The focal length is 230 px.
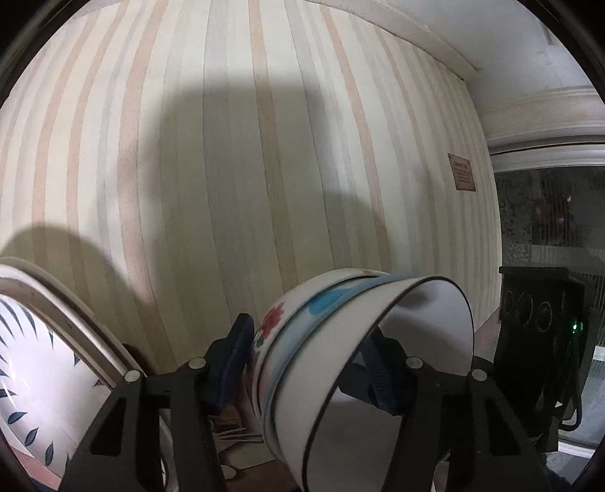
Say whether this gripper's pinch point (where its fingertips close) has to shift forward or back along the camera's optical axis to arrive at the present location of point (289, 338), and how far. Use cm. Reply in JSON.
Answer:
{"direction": "back", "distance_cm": 5.0}

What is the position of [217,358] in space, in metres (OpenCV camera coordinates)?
(-0.033, 0.039, 0.078)

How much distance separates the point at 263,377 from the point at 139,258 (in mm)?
100

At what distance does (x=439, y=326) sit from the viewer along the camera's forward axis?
110mm

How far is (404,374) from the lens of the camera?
0.230 feet

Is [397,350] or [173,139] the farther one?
[173,139]

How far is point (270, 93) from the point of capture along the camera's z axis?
14.0 centimetres

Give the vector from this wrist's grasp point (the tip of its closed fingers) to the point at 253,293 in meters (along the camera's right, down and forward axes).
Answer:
(-0.032, -0.010, 0.016)

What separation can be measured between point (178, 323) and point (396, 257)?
18.3 centimetres

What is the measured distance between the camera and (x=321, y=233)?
0.165 m

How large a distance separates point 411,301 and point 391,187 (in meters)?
0.115

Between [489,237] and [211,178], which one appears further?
[489,237]

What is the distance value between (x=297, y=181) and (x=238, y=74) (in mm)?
98

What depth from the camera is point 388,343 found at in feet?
0.289

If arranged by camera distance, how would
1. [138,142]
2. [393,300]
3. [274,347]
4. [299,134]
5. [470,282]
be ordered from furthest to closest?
1. [470,282]
2. [299,134]
3. [138,142]
4. [274,347]
5. [393,300]

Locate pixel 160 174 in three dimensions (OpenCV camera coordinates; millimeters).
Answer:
(-87, -49, 116)

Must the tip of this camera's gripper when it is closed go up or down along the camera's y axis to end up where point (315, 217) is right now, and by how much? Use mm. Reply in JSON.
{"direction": "up", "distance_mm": 62}

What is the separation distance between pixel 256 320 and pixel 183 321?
0.048 meters

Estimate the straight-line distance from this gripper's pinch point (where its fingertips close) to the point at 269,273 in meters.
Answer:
0.037

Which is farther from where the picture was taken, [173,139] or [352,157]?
[352,157]

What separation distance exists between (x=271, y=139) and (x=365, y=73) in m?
0.139

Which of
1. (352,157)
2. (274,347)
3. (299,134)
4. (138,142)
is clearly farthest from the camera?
(352,157)

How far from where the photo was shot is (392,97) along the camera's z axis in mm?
193

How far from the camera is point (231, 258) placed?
0.456 ft

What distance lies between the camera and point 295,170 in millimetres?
153

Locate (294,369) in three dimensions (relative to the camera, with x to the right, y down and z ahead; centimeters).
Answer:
(-0.3, 3.7, 6.9)

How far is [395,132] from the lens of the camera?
0.195 m
